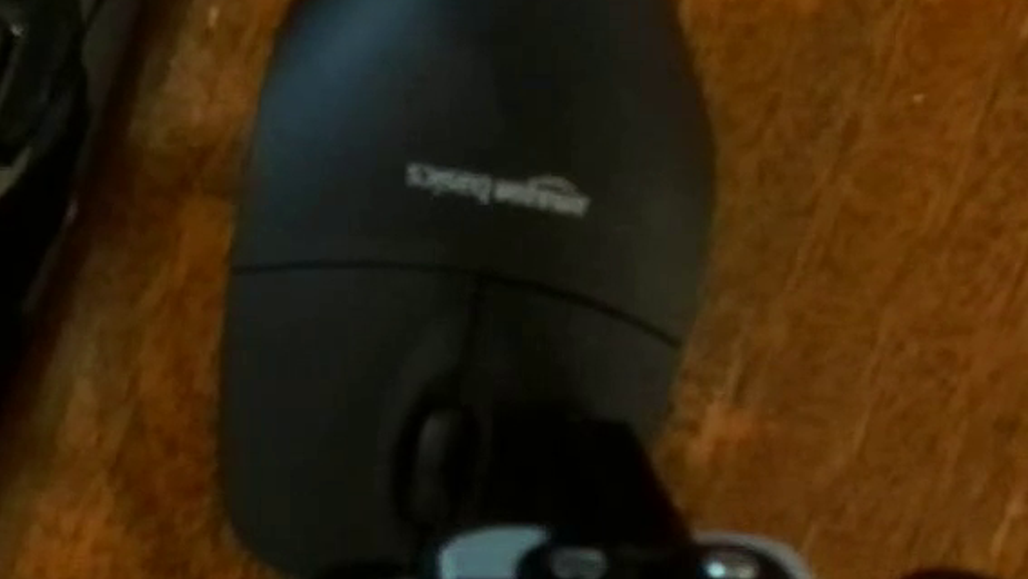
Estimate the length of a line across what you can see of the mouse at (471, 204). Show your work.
Physical size ≈ 5.9 cm
Opposite edges: (243, 183), (710, 226)
Size in pixels = √((710 − 243)² + (226 − 183)²) = 469 px
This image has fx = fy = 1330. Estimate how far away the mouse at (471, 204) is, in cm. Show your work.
Distance = focal length × physical size / size in pixels = 1330 × 5.9 / 469 = 16.7 cm
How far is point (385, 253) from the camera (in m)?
0.158
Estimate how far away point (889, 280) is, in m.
0.195
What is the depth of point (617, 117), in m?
0.160
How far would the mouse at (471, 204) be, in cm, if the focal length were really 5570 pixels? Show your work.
Distance = focal length × physical size / size in pixels = 5570 × 5.9 / 469 = 70.1 cm
